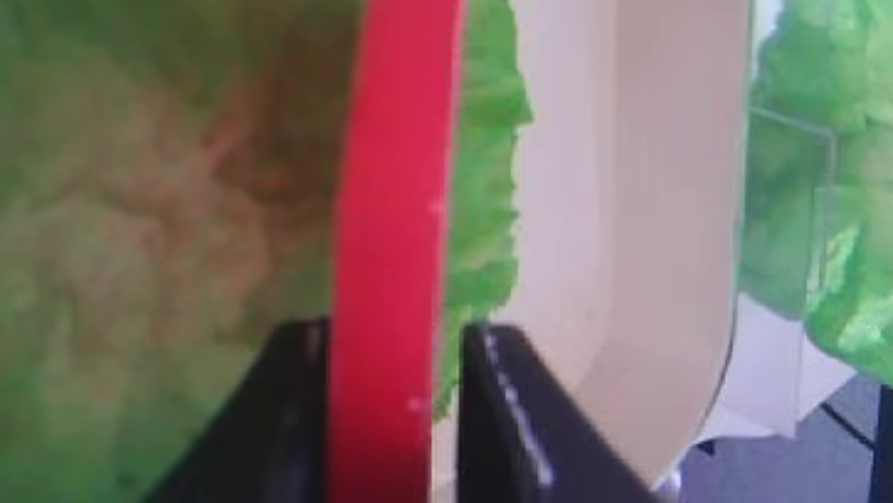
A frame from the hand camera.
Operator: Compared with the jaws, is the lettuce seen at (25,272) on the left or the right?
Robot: left
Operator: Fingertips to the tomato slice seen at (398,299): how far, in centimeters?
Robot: 3
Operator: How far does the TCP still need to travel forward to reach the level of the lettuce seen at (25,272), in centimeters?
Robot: 2
